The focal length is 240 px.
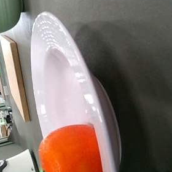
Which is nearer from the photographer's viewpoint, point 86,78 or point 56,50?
point 86,78

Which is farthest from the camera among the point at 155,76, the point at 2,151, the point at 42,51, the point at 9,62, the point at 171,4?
the point at 2,151

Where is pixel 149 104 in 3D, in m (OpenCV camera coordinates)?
(0.040, 0.012, 0.148)

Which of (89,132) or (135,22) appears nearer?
(135,22)

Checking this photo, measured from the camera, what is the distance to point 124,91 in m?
0.173

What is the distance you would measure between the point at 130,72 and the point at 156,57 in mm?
30

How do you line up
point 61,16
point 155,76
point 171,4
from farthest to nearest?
point 61,16 → point 155,76 → point 171,4

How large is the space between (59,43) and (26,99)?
555mm

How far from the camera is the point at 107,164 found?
12.7 cm

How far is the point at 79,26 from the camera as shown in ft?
0.751

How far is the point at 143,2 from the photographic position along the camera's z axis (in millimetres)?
137

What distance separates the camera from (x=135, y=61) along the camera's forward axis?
0.508 feet

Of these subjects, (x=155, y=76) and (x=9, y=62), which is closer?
(x=155, y=76)

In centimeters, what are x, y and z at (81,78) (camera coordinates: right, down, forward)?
(-0.3, -0.4, 14.3)

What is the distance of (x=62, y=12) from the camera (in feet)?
0.875

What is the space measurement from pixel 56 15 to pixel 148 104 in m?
0.185

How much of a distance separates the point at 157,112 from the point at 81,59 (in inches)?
2.20

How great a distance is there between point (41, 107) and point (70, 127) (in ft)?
0.366

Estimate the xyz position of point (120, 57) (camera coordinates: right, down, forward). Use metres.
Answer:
(0.025, -0.020, 0.170)

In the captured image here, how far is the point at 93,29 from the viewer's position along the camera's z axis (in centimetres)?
20.2

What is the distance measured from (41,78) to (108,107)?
0.423 ft

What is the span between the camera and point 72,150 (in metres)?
0.183

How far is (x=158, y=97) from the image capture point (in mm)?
139
